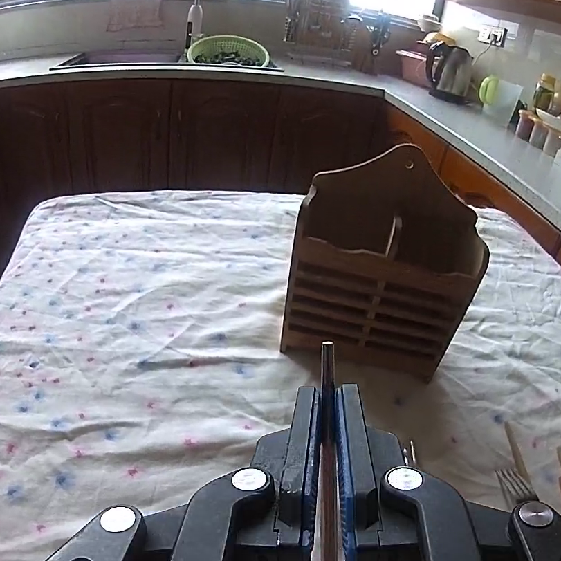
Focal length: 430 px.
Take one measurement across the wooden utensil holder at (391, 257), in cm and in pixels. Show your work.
Actual size: about 19.0 cm
Edges: (368, 363), (411, 144)
Size in the image = sqrt((411 - 368)^2 + (363 - 144)^2) = 223 px
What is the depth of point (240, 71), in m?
1.222
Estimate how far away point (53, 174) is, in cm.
123.9
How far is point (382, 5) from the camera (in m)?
1.795
